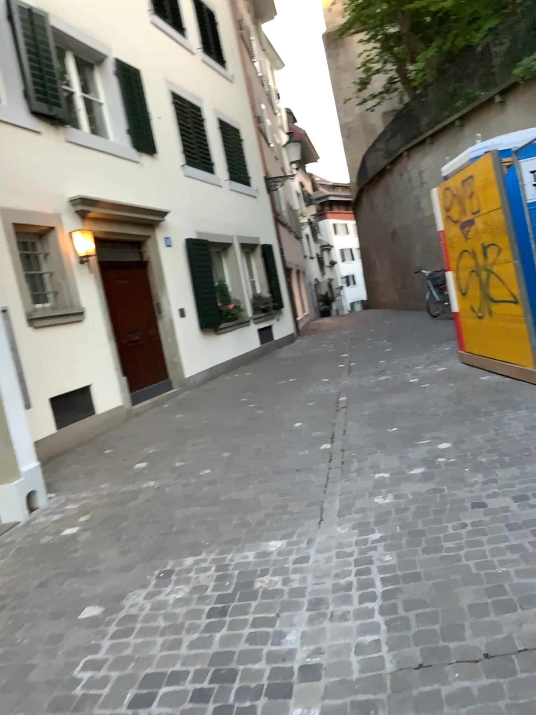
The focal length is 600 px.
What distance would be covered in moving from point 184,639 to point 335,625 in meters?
0.63

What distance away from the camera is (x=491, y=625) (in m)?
2.13

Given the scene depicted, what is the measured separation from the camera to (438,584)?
248cm

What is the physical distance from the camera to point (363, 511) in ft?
11.2

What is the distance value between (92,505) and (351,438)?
2121mm

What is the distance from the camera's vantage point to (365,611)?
2410 millimetres

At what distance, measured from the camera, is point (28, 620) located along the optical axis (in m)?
2.88

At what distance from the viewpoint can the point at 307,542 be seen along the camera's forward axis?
3.17 metres

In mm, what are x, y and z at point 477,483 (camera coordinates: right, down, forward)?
(1201, 760, 3406)

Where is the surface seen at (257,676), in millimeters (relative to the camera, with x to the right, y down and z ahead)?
(-36, 1178, 2160)

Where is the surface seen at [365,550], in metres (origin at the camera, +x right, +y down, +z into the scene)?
(0.49, 0.98, 2.93)

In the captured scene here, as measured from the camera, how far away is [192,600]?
2.78 meters

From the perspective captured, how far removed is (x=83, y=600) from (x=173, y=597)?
490mm

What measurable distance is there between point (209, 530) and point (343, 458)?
4.40ft

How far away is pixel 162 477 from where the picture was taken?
15.8 feet

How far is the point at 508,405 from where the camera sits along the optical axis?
4.92 meters
